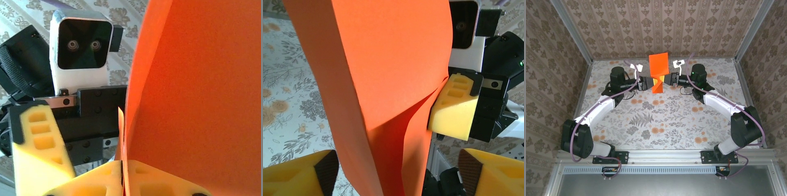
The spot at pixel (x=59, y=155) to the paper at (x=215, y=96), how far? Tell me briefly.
Around 10.3 centimeters, point to point.
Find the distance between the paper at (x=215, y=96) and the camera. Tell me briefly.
The depth is 13.9 centimeters.
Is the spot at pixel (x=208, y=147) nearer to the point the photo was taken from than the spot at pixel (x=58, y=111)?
Yes
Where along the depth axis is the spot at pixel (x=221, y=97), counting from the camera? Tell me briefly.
Somewhere near 14.0 centimeters.
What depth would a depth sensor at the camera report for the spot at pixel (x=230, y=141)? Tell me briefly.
Somewhere near 14.3 centimeters.
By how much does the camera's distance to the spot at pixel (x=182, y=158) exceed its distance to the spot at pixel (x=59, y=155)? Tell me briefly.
2.7 centimeters more distance.
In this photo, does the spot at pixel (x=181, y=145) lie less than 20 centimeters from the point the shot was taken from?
Yes
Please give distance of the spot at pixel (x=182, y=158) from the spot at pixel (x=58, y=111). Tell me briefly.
Around 10.7 centimeters, point to point.
